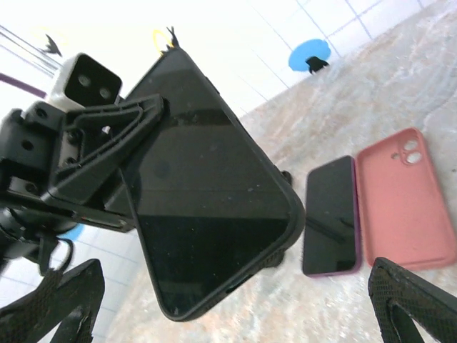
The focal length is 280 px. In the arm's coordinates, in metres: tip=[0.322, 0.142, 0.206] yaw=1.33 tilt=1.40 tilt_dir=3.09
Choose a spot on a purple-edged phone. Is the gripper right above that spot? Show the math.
Purple-edged phone: pixel (330, 214)
Going straight down, the gripper lands at: (248, 279)
Error right in the image ≈ -0.048 m (as if seen from straight overhead; perspective puts the point's pixel right of the landing spot)
Error up in the image ≈ 0.167 m
Image right, in the arm's axes = (cos(yaw), sin(yaw)) = (cos(1.33), sin(1.33)) = (0.238, 0.971)
Image up, in the arm's axes = (-sin(yaw), cos(yaw)) = (-0.971, 0.238)
Move = error right · image right + error up · image up = -0.048 · (0.238, 0.971) + 0.167 · (-0.971, 0.238) = (-0.174, -0.007) m
New position = tip + move = (0.322, 0.142) + (-0.174, -0.007) = (0.148, 0.135) m
Distance to move = √((-0.174)² + (-0.007)²) = 0.174 m
Lined up (within 0.02 m)? 0.174 ≥ 0.02, so no
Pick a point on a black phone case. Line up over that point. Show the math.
Black phone case: pixel (293, 214)
Going straight down, the gripper lands at: (248, 279)
Error right in the image ≈ 0.023 m
Error up in the image ≈ 0.015 m
Image right, in the arm's axes = (cos(yaw), sin(yaw)) = (cos(1.33), sin(1.33)) = (0.238, 0.971)
Image up, in the arm's axes = (-sin(yaw), cos(yaw)) = (-0.971, 0.238)
Move = error right · image right + error up · image up = 0.023 · (0.238, 0.971) + 0.015 · (-0.971, 0.238) = (-0.009, 0.026) m
New position = tip + move = (0.322, 0.142) + (-0.009, 0.026) = (0.313, 0.168) m
Distance to move = √((-0.009)² + 0.026²) = 0.028 m
Lined up before the move (within 0.02 m)? 0.028 ≥ 0.02, so no
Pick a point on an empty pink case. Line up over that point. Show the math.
Empty pink case: pixel (403, 199)
Going straight down, the gripper lands at: (248, 279)
Error right in the image ≈ 0.026 m
Error up in the image ≈ 0.141 m
Image right, in the arm's axes = (cos(yaw), sin(yaw)) = (cos(1.33), sin(1.33)) = (0.238, 0.971)
Image up, in the arm's axes = (-sin(yaw), cos(yaw)) = (-0.971, 0.238)
Move = error right · image right + error up · image up = 0.026 · (0.238, 0.971) + 0.141 · (-0.971, 0.238) = (-0.131, 0.059) m
New position = tip + move = (0.322, 0.142) + (-0.131, 0.059) = (0.191, 0.201) m
Distance to move = √((-0.131)² + 0.059²) = 0.144 m
Lined up before the move (within 0.02 m)? 0.144 ≥ 0.02, so no
